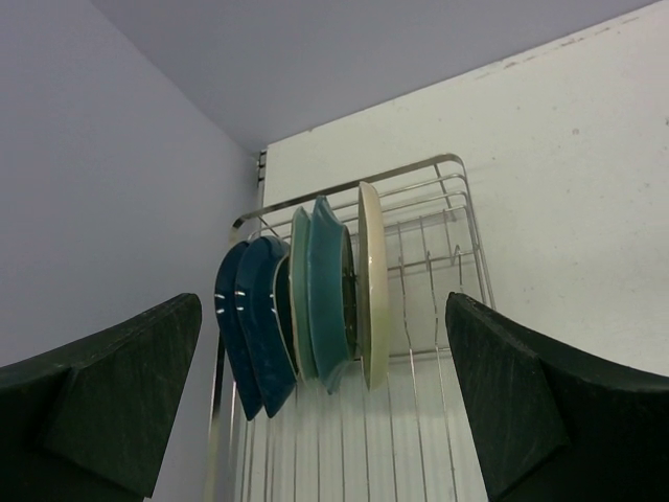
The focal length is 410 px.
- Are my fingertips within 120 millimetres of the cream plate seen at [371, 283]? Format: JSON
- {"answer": false}
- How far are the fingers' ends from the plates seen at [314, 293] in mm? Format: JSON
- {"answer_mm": 186}
